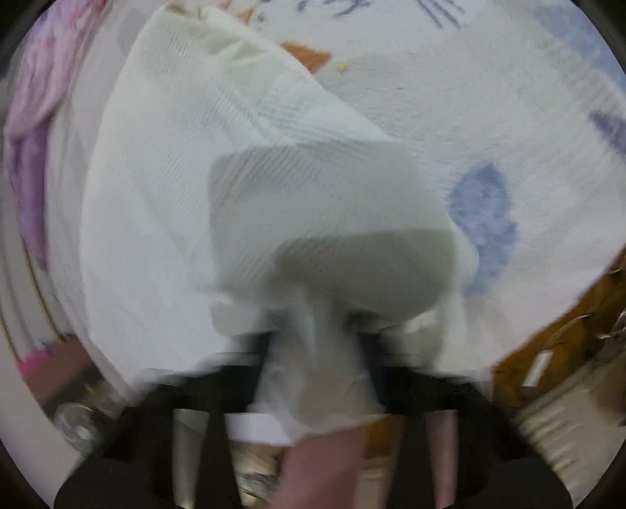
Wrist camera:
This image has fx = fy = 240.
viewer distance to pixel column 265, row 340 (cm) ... 9.4
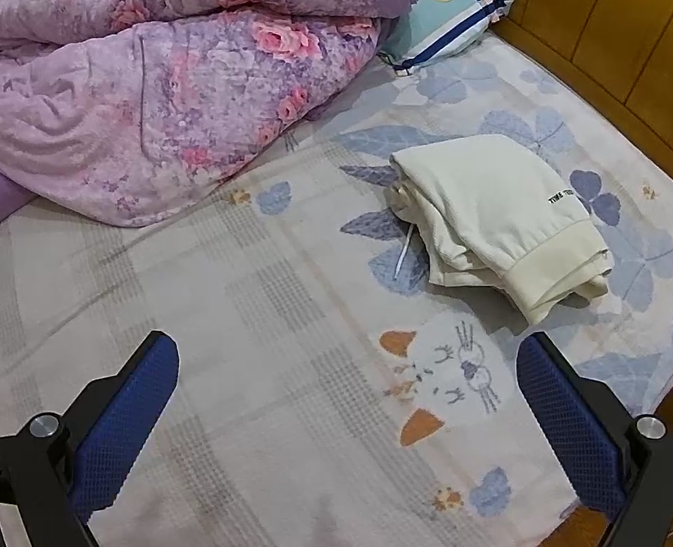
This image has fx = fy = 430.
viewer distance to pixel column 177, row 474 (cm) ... 48.1
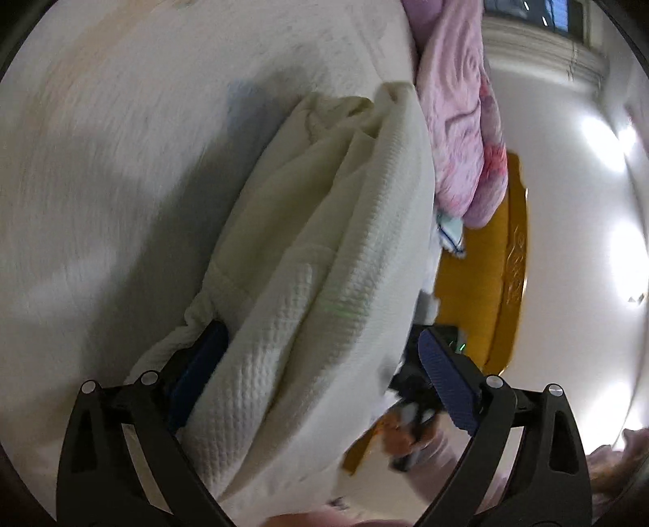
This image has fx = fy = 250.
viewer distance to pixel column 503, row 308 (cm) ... 118.4
